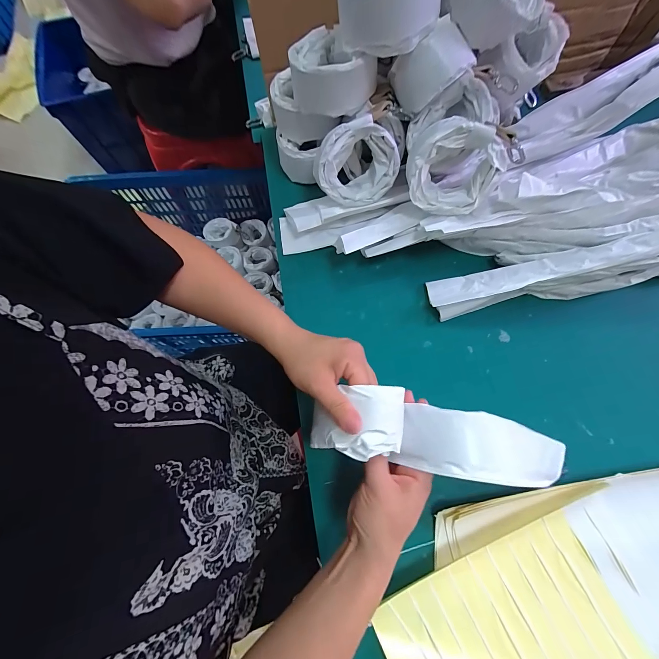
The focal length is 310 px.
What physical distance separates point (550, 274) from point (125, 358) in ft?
1.439

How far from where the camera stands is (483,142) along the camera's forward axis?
32.9 centimetres

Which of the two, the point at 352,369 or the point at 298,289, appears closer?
the point at 352,369

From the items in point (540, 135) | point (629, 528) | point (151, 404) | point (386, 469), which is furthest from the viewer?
point (540, 135)

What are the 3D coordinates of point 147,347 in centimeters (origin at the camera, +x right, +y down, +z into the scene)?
(-14.2, 1.4, 24.1)

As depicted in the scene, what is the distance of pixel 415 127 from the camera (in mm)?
382

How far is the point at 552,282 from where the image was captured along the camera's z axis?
37.5cm

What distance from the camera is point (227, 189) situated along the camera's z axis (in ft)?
3.088

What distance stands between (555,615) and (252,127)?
2.432ft

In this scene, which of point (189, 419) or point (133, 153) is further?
point (133, 153)

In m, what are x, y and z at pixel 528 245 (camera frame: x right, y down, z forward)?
(0.255, -0.108, 0.395)

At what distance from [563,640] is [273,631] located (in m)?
0.274

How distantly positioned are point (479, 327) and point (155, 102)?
2.943ft

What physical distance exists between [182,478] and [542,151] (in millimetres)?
562

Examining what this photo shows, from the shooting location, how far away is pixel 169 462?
219 millimetres

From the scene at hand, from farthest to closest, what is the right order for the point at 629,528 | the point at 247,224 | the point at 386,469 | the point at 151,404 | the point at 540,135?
1. the point at 247,224
2. the point at 540,135
3. the point at 629,528
4. the point at 386,469
5. the point at 151,404

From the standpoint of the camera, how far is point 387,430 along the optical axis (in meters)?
0.259

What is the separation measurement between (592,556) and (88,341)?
501mm

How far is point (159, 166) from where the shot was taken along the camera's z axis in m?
0.953

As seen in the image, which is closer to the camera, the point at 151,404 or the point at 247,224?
the point at 151,404

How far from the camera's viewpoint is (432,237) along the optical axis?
389mm

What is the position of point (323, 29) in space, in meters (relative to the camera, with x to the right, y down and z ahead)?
(-0.007, -0.348, 0.358)

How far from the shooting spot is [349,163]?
16.55 inches
